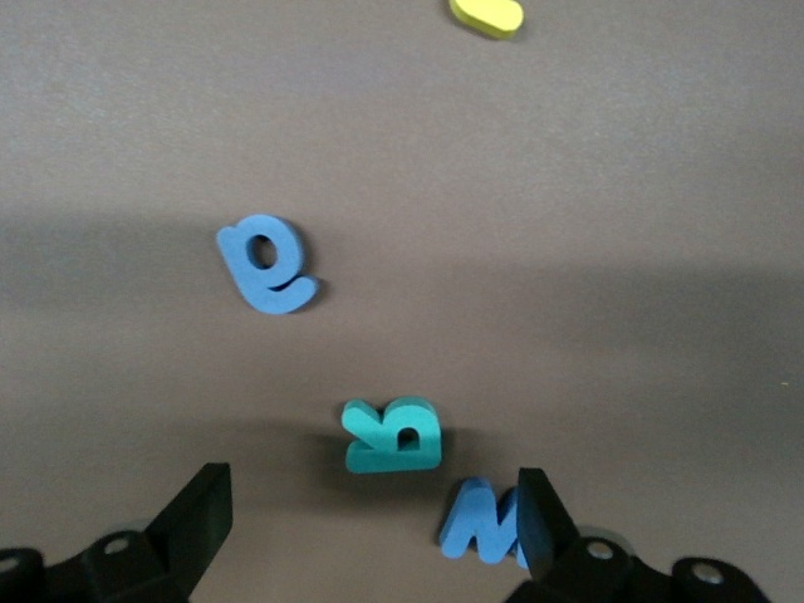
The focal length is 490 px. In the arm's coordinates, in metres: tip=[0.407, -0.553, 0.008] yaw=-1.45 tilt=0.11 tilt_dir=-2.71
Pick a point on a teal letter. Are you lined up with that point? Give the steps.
Teal letter: at (392, 434)
Spot straight below the gripper: (376, 469)
Gap right in the image ≈ 0.006 m
Gap up in the image ≈ 0.018 m
Image right, in the arm's axes = (cos(yaw), sin(yaw)) = (cos(-1.45), sin(-1.45)) = (0.121, -0.993)
Image up, in the arm's axes = (-sin(yaw), cos(yaw)) = (0.993, 0.121)
Move = gap right × image right + gap up × image up = 0.006 × (0.121, -0.993) + 0.018 × (0.993, 0.121) = (0.019, -0.004) m
Goal = tip + move = (0.407, -0.553) + (0.019, -0.004) = (0.426, -0.557) m
Length of the move = √(0.019² + (-0.004)²) = 0.019 m
Lined up (within 0.02 m)? 0.019 < 0.02, so yes
